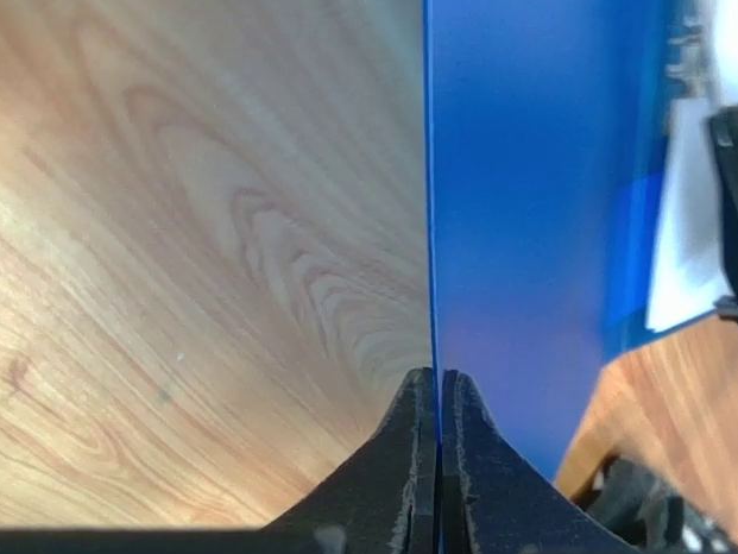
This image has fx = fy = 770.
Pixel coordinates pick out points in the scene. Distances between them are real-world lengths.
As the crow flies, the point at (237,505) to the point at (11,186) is 14.1 centimeters.
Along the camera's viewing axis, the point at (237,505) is 28.7 centimeters out.
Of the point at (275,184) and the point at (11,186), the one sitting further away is the point at (275,184).
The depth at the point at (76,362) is 23.4 centimeters.
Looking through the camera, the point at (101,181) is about 21.7 centimeters away.
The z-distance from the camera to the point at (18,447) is 23.5 centimeters.
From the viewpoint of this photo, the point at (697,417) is 44.8 centimeters away.
